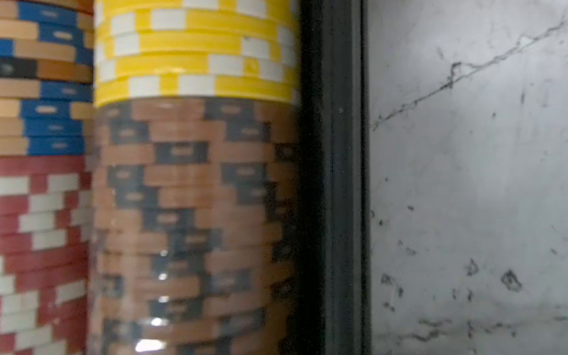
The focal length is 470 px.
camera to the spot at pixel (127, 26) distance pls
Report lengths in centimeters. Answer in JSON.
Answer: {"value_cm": 7.8}
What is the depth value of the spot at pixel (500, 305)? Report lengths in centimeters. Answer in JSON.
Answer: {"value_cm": 10.1}
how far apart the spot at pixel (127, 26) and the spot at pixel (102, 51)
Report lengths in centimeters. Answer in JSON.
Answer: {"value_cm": 0.7}
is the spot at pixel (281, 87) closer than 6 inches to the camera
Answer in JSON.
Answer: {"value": true}
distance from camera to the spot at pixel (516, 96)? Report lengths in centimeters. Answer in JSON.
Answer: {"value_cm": 9.7}
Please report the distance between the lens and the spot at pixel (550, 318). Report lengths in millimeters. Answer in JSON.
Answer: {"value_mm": 98}
